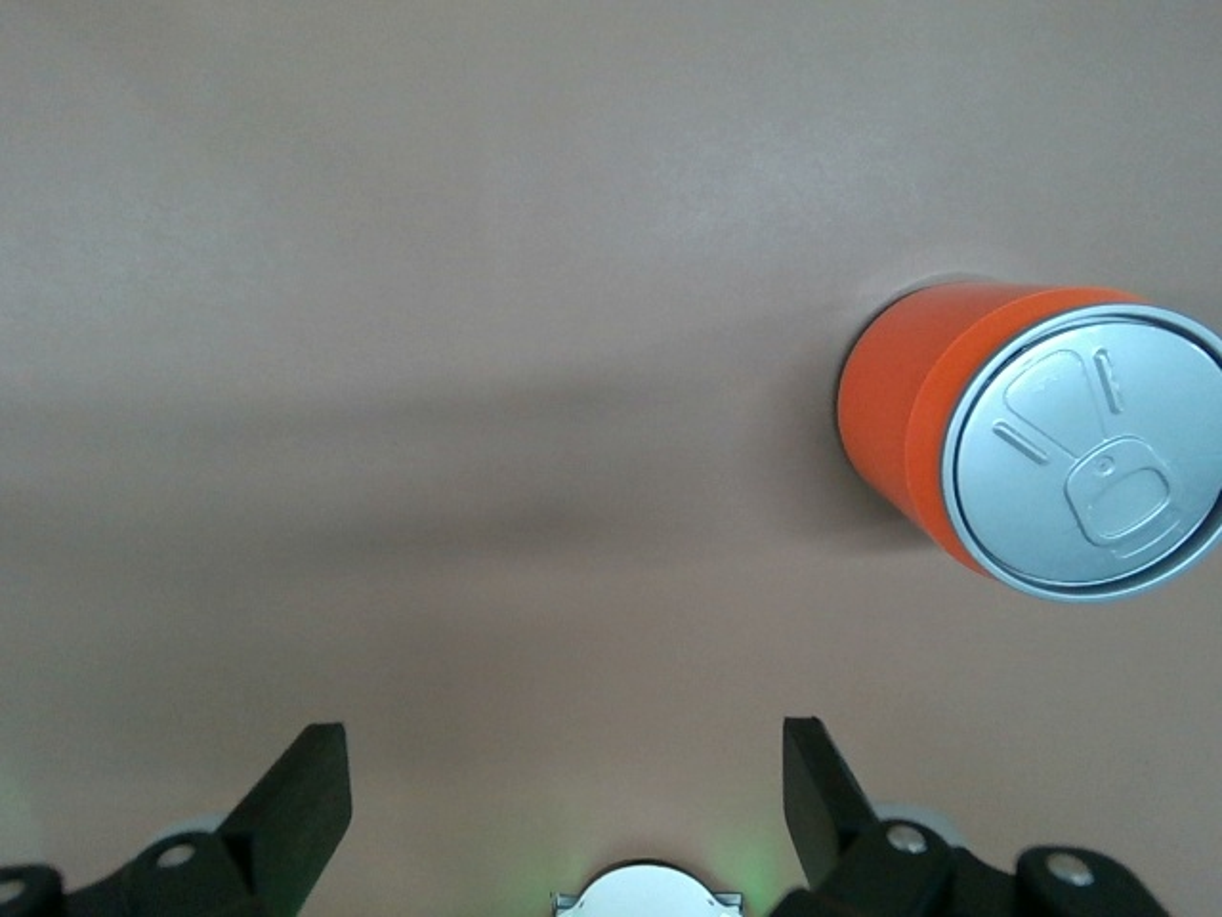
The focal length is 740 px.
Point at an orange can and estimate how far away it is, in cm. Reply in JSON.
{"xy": [1037, 425], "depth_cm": 39.1}
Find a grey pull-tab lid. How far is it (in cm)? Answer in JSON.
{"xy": [1083, 444], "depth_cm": 39.1}
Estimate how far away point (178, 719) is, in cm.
70.6
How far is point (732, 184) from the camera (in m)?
0.558
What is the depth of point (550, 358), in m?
0.599
